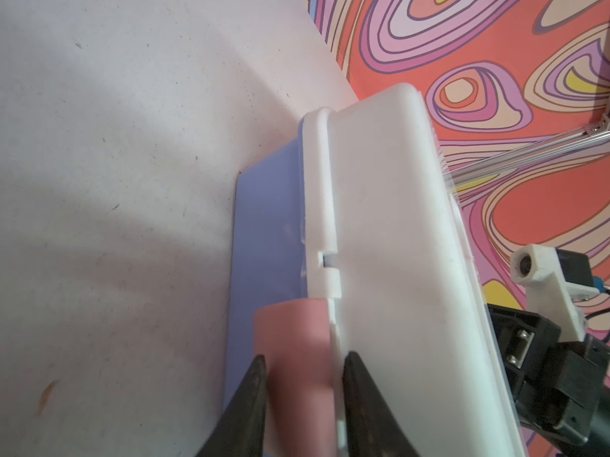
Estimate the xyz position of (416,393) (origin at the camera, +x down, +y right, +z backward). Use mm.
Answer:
(51, 37, -86)

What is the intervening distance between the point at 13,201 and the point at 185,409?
10.9 cm

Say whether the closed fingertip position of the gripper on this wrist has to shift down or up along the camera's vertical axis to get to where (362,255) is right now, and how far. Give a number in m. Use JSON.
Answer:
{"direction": "up", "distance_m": 0.039}

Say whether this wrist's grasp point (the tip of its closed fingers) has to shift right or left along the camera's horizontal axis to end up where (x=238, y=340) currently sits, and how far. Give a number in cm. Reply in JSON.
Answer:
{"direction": "left", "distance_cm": 3.6}

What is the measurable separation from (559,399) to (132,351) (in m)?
0.25

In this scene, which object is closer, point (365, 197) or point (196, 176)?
point (365, 197)

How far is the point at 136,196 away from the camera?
0.420ft

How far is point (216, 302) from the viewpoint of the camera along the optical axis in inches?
6.01

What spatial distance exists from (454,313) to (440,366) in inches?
0.67

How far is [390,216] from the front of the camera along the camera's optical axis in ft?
0.36

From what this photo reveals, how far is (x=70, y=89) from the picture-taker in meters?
0.12

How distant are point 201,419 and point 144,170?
124 mm

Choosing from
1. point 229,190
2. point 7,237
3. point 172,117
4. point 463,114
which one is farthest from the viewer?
point 463,114

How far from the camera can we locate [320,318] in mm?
93

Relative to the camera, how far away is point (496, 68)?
518 mm

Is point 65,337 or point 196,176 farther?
point 196,176

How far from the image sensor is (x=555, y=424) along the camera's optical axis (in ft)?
0.52

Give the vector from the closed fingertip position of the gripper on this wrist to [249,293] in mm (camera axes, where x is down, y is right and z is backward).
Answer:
(-15, -31, -50)

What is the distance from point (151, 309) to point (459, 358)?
13.0cm

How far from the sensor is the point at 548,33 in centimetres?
46.4

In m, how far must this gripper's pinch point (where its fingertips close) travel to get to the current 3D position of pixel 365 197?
0.07

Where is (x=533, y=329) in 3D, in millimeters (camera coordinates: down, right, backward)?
(70, 169, -190)

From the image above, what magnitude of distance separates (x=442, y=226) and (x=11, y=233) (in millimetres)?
160

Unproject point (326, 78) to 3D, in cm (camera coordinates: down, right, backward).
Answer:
(-22.4, 3.4, -40.2)

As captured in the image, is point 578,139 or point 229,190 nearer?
point 229,190

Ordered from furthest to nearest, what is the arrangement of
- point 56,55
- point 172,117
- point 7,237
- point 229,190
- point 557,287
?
1. point 557,287
2. point 229,190
3. point 172,117
4. point 56,55
5. point 7,237

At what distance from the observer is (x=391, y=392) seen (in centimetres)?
8.9
